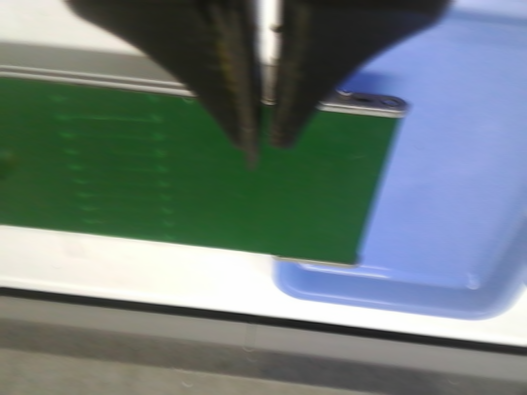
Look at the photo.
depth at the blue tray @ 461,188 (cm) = 39.2
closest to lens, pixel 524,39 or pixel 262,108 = pixel 262,108
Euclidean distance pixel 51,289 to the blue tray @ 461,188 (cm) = 51.7
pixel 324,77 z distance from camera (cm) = 7.6
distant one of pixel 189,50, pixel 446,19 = pixel 446,19
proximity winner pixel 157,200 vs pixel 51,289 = pixel 157,200
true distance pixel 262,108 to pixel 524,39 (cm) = 29.0
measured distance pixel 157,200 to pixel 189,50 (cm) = 29.9
